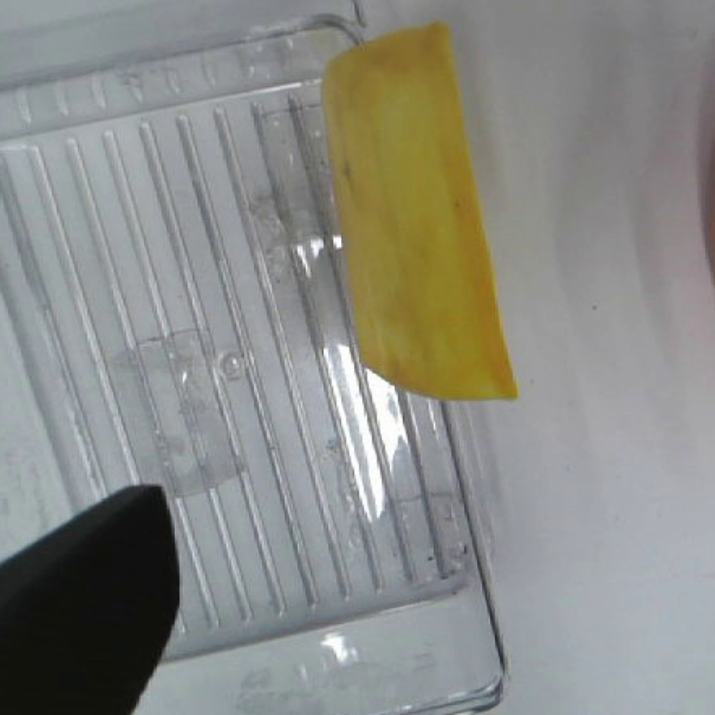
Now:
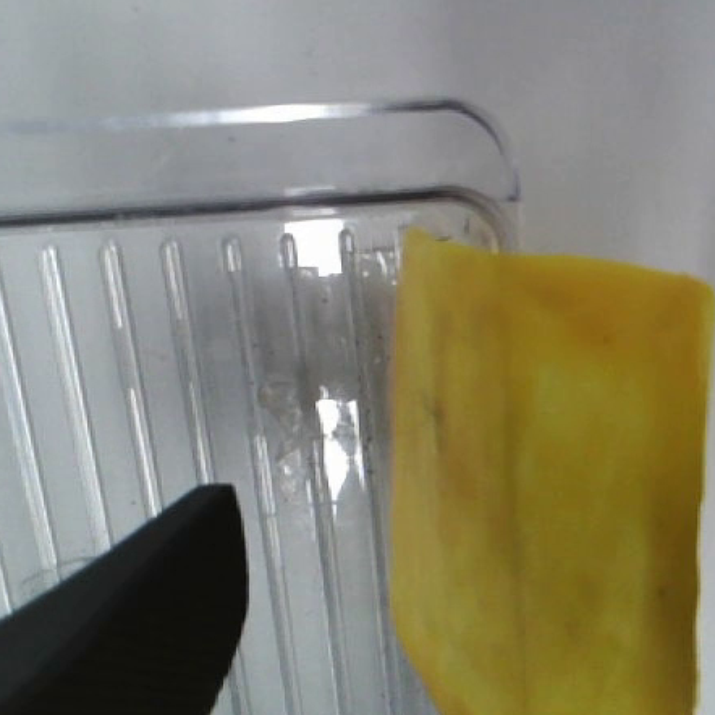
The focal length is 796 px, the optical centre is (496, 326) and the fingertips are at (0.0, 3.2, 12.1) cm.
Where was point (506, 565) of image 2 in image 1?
[391, 238]
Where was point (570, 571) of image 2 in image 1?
[417, 218]
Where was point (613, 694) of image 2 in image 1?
[450, 281]
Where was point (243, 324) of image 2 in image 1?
[234, 164]
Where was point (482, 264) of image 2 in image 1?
[346, 55]
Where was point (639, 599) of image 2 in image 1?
[448, 214]
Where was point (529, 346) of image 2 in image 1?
[372, 88]
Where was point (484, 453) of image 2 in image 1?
[369, 175]
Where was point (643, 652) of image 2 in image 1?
[457, 246]
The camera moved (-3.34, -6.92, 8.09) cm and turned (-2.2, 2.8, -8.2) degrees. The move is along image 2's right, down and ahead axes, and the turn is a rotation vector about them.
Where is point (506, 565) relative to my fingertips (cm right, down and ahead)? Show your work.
Match in image 1: (391, 238)
Lens distortion: small
With the camera's turn undone = (391, 238) rotated by (2.2, -2.8, 8.2) degrees = (367, 189)
Parallax in y = 189 - 565 = -376 px
Pixels from centre = 189 - 326 = -137 px
Depth = (focal length × move down - pixels from centre × move ahead) / parallax = (796 × (-6.92) - (-137) × 8.09) / (-376) = (-5508.32 - (-1108.33)) / (-376) = -4399.99 / (-376) = 11.7 cm
Right of the camera = (x - centre x) × depth / focal length = (506 - 496) × 11.7 / 796 = 0.1 cm
Down from the camera = (y - centre y) × depth / focal length = (565 - 326) × 11.7 / 796 = 3.5 cm
From the fingertips = (right, down, depth) - fingertips = (0.1, 3.5, 11.7) - (0.0, 3.2, 12.1) = (0.1, 0.3, -0.4) cm
Between the fingers? yes
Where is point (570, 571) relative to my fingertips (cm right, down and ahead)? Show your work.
Match in image 1: (417, 218)
Lens distortion: small
With the camera's turn undone = (417, 218) rotated by (2.2, -2.8, 8.2) degrees = (396, 173)
Parallax in y = 173 - 571 = -398 px
Pixels from centre = 173 - 326 = -153 px
Depth = (focal length × move down - pixels from centre × move ahead) / parallax = (796 × (-6.92) - (-153) × 8.09) / (-398) = (-5508.32 - (-1237.77)) / (-398) = -4270.55 / (-398) = 10.7 cm
Right of the camera = (x - centre x) × depth / focal length = (570 - 496) × 10.7 / 796 = 1.0 cm
Down from the camera = (y - centre y) × depth / focal length = (571 - 326) × 10.7 / 796 = 3.3 cm
From the fingertips = (right, down, depth) - fingertips = (1.0, 3.3, 10.7) - (0.0, 3.2, 12.1) = (1.0, 0.1, -1.4) cm
Between the fingers? yes
